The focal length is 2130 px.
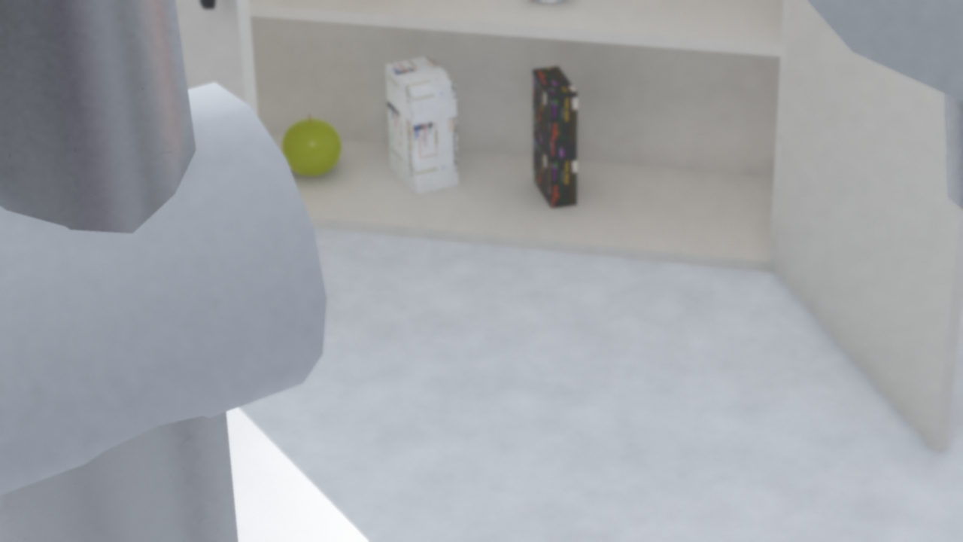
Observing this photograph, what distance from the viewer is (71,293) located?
1.807 feet

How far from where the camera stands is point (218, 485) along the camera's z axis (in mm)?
621

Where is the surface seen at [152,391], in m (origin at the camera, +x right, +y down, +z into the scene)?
(-0.089, 0.033, 0.573)

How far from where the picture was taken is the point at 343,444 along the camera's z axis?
7.764 ft

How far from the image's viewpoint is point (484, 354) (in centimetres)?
252.5

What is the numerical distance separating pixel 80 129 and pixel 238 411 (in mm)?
320

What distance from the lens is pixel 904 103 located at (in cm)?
226.0

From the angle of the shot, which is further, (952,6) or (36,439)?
(36,439)

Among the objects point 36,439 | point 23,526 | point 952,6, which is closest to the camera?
point 952,6

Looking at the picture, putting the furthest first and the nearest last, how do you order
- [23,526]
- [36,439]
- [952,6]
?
[23,526], [36,439], [952,6]

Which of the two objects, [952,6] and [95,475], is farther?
[95,475]

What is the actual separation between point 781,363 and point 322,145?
730mm

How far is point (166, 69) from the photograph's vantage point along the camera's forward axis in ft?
1.838

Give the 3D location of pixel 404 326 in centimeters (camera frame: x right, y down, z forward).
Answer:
(-9.4, 6.7, 258.6)

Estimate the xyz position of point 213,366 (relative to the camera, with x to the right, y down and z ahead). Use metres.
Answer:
(-0.073, 0.026, 0.581)

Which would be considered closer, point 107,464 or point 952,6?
point 952,6

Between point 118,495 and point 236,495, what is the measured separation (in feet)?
0.685

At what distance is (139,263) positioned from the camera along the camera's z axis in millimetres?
561

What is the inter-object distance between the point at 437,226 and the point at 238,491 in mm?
1974

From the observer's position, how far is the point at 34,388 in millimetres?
548

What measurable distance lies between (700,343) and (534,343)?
198 mm

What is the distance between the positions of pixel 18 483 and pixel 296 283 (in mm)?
92

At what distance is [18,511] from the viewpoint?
60.5 centimetres
